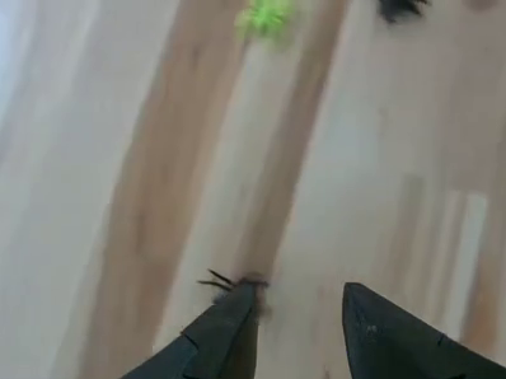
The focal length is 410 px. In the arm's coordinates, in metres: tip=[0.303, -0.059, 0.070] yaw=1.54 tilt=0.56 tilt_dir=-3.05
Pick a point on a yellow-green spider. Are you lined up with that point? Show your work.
Yellow-green spider: at (262, 19)
Going straight down, the gripper lands at: (303, 310)
Error right in the picture ≈ -0.019 m
Error up in the picture ≈ 0.148 m
Picture right, in the arm's axes = (cos(yaw), sin(yaw)) = (cos(1.54), sin(1.54)) = (0.031, 1.000)
Picture up, in the arm's axes = (-sin(yaw), cos(yaw)) = (-1.000, 0.031)
Move = error right * picture right + error up * picture up = -0.019 * (0.031, 1.000) + 0.148 * (-1.000, 0.031) = (-0.149, -0.014) m
New position = tip + move = (0.303, -0.059) + (-0.149, -0.014) = (0.154, -0.073) m
Distance to move = sqrt((-0.149)^2 + (-0.014)^2) = 0.150 m
Lined up (within 0.02 m)? 0.150 >= 0.02, so no
